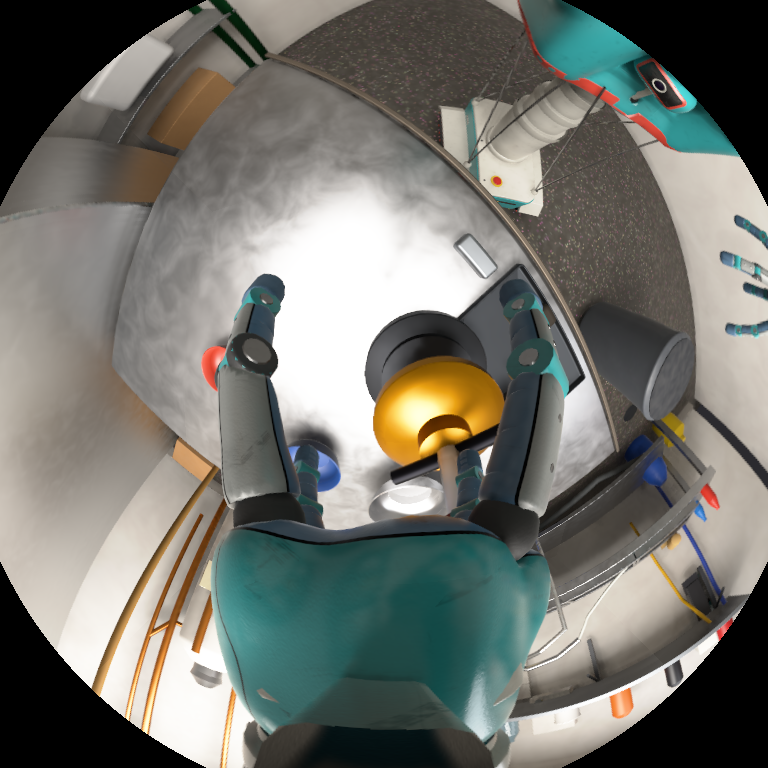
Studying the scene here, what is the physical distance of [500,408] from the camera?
0.253 meters

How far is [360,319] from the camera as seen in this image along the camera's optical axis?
36.2cm

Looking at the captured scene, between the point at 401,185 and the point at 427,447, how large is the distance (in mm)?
328

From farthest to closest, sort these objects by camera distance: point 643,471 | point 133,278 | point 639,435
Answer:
point 639,435 > point 643,471 > point 133,278

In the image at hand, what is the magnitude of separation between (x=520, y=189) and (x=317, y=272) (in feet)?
2.892

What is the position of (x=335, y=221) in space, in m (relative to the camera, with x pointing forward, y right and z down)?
(0.294, -0.066, -0.221)

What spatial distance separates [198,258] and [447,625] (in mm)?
487

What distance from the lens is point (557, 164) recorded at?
0.713 meters

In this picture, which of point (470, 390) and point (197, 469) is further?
point (197, 469)

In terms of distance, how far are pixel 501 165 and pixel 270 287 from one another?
1037 mm

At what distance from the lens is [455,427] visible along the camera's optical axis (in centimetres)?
22.2

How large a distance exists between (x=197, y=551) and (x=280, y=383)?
6.098 feet

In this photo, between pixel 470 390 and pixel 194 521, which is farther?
pixel 194 521

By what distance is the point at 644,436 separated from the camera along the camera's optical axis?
58.76 inches

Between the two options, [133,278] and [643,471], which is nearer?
[133,278]

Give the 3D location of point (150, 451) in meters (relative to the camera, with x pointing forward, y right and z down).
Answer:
(1.097, -1.485, 0.429)

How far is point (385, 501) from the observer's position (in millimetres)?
540

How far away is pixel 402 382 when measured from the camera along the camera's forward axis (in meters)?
0.243

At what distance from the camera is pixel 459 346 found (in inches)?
13.06

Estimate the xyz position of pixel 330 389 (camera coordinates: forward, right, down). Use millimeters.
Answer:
(418, -89, 9)

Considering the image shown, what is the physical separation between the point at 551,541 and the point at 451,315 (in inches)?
101.11

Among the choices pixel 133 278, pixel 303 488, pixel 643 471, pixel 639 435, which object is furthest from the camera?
pixel 639 435

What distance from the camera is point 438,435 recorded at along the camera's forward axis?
0.740 ft
